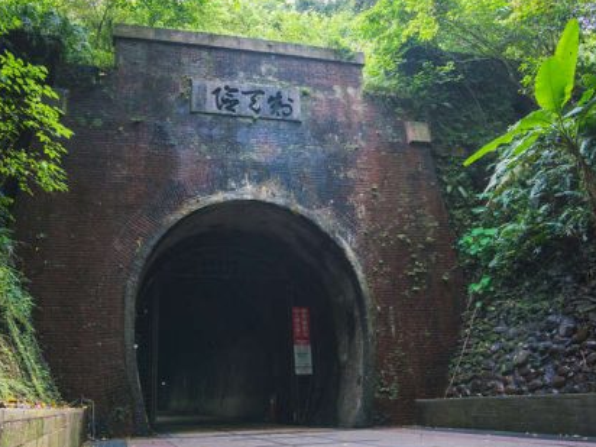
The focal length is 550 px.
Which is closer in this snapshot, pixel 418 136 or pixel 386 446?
pixel 386 446

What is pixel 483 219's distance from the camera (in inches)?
400

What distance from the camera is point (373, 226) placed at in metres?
10.1

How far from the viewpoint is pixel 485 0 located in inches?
373

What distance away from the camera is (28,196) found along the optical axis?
322 inches

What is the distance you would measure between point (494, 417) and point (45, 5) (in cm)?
915

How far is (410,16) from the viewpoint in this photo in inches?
459

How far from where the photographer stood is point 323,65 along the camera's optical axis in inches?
419

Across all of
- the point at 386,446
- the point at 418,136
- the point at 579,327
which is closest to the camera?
the point at 386,446

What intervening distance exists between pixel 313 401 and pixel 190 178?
17.0 feet

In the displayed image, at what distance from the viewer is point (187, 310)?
18.3m

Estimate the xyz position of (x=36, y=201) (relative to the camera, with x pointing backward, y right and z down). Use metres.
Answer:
(-8.22, -4.06, -0.34)

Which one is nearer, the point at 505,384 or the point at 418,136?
the point at 505,384

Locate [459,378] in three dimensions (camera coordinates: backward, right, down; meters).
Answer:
(-9.31, 2.55, 2.49)

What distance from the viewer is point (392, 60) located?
11293mm

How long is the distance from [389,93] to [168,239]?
514 cm

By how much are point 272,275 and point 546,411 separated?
6825 mm

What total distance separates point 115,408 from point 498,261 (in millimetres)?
6315

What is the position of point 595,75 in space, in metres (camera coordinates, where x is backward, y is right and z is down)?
(-8.41, 4.21, -2.12)

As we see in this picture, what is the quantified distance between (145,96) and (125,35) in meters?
1.17

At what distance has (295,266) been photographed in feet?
37.9

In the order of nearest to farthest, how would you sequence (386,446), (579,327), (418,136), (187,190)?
(386,446) → (579,327) → (187,190) → (418,136)

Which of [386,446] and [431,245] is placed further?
[431,245]
